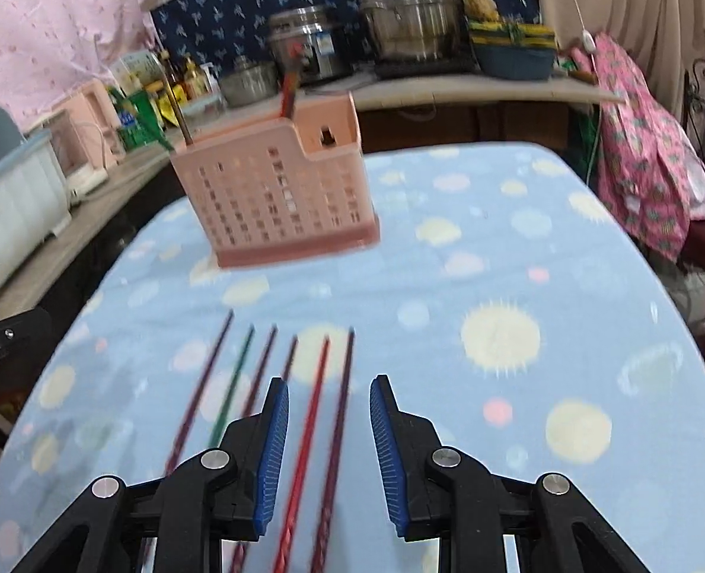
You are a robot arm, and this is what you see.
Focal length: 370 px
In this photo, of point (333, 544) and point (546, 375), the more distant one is point (546, 375).
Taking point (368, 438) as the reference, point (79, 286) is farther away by fifty-two centimetres.
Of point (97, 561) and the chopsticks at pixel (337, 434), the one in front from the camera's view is point (97, 561).
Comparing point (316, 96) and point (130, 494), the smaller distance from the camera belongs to point (130, 494).
